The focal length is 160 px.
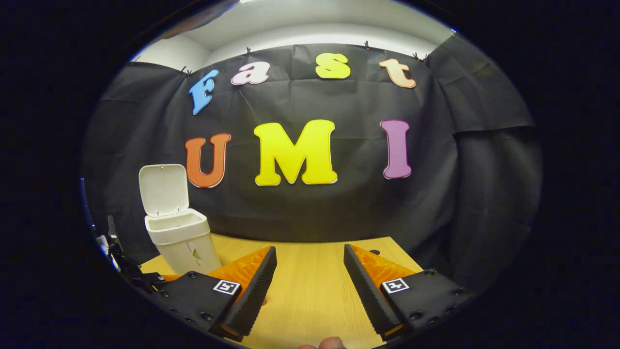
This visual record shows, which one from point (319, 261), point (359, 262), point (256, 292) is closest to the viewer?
point (256, 292)

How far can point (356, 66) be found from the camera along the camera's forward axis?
0.613 metres

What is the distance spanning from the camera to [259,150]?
2.113ft

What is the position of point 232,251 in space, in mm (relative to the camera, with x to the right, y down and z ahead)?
(-378, 392, 599)

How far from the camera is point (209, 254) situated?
13.80 inches

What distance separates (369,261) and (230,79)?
1.010 meters

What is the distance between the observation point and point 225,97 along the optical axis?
0.621 meters

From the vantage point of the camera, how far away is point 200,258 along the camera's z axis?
320mm

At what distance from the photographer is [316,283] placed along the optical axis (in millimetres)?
429

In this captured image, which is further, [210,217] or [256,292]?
[210,217]

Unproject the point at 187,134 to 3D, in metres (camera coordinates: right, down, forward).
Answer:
(-0.696, -0.281, 0.631)

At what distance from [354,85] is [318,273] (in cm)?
96.0

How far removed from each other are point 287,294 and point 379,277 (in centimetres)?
46.8

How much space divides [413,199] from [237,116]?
993 millimetres

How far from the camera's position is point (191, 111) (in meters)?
0.621

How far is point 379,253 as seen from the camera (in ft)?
1.948

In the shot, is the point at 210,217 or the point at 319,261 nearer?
the point at 319,261

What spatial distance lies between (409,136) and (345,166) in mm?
367

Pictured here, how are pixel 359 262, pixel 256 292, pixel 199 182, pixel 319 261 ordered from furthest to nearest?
pixel 199 182
pixel 319 261
pixel 359 262
pixel 256 292

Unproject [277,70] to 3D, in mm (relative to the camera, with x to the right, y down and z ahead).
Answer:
(-184, -659, 623)

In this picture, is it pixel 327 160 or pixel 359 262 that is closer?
pixel 359 262

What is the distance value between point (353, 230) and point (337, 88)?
792mm

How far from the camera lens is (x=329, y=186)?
64.4 cm
